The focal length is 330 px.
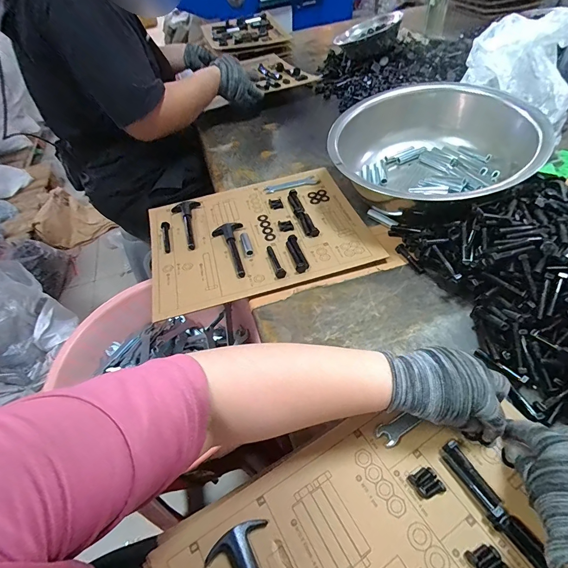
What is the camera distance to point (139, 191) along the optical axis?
0.903m

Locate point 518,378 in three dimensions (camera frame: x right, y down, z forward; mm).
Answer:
(277, 112, 386)

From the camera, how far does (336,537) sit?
0.958 ft

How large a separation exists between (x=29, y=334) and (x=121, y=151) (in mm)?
825

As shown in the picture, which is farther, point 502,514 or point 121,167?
point 121,167

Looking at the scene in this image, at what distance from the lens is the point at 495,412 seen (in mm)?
296

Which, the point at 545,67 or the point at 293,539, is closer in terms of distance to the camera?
the point at 293,539

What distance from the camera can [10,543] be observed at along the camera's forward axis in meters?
0.143

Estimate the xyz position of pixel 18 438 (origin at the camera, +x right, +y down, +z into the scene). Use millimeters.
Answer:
(-133, 77, 167)

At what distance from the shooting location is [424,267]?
525mm

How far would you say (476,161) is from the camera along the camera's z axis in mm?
638

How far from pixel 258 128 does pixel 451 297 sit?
0.739 m

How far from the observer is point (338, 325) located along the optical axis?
46.7cm

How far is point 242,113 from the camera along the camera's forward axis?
958 mm

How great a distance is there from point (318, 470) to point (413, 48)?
1.254m

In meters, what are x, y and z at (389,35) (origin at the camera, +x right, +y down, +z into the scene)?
(0.328, -0.772, 1.043)

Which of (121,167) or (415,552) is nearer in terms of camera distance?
(415,552)

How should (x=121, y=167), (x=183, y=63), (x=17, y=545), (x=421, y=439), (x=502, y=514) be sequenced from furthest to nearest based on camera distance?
1. (x=183, y=63)
2. (x=121, y=167)
3. (x=421, y=439)
4. (x=502, y=514)
5. (x=17, y=545)

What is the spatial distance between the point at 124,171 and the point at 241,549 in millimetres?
876

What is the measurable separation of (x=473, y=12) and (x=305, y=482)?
2.078 m

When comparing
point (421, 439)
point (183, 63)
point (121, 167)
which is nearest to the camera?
point (421, 439)

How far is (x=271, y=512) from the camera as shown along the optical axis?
1.005ft

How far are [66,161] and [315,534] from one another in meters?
1.224
